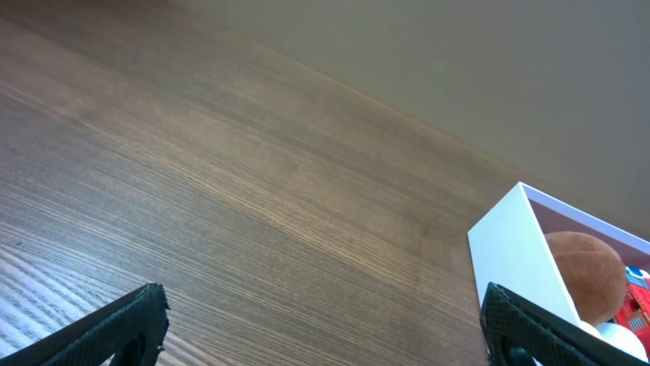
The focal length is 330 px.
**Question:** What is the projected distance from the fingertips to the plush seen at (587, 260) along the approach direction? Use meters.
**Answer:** I'd say 0.176 meters.

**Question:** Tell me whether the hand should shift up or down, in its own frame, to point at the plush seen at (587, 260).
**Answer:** Shift down.

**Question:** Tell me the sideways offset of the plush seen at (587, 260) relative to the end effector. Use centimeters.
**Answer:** 24.9 centimeters to the right, approximately.

